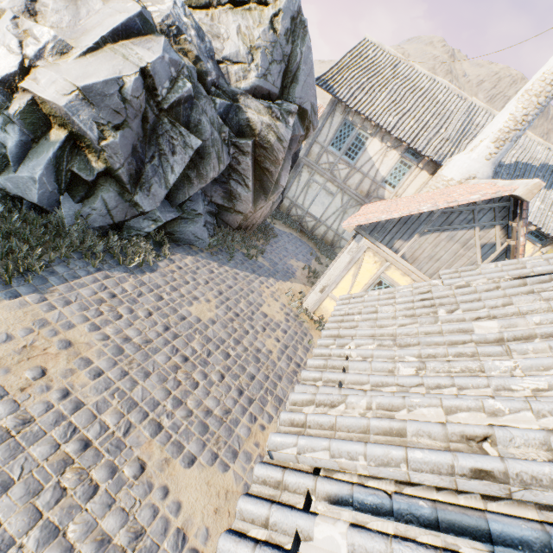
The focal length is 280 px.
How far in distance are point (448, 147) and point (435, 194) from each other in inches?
174

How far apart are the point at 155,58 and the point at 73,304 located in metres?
5.70

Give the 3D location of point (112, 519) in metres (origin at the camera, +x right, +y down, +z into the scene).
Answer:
(-1.95, 2.90, 3.30)

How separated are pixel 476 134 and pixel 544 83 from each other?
2.96m

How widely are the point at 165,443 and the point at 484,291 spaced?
470 cm

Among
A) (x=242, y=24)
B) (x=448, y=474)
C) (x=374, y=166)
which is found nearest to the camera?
(x=448, y=474)

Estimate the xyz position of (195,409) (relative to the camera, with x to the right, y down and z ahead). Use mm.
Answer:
(-1396, 2307, 4777)

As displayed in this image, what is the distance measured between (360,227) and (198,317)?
15.6 feet

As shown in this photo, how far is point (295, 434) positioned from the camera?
67.5 inches

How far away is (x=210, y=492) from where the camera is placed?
3992mm

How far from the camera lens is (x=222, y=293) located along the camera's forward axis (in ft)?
24.6

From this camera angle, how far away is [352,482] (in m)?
1.51

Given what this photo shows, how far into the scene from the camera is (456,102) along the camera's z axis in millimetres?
12570

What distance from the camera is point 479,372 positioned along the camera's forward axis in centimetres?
203

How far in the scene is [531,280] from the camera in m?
2.79

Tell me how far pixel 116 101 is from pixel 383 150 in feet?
34.1

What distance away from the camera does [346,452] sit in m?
1.50

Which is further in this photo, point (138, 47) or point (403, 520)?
point (138, 47)

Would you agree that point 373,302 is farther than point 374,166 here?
No

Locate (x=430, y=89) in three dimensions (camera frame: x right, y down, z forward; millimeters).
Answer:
(7055, -8557, 12648)

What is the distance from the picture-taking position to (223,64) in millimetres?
8070

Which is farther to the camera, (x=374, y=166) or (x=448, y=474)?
(x=374, y=166)

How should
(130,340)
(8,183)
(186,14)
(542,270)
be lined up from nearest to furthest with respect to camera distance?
(542,270) < (130,340) < (8,183) < (186,14)
